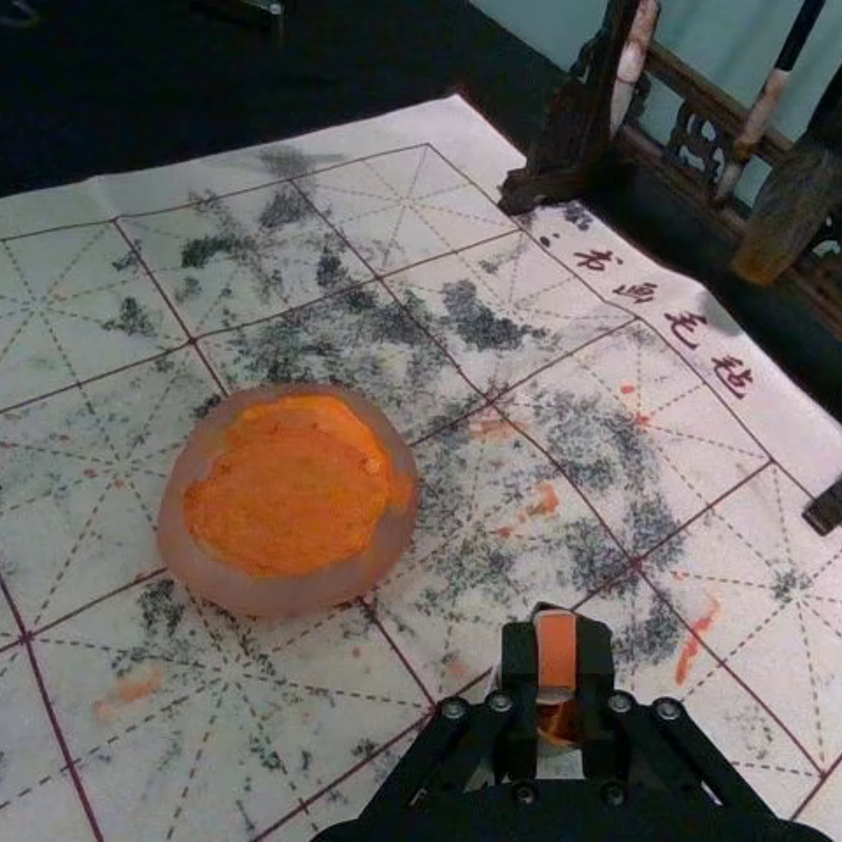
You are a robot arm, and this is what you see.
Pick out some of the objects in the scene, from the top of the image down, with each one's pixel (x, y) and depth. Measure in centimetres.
calligraphy brush: [630, 65]; 35.1 cm
calligraphy brush: [767, 100]; 30.0 cm
round dish: [344, 579]; 24.5 cm

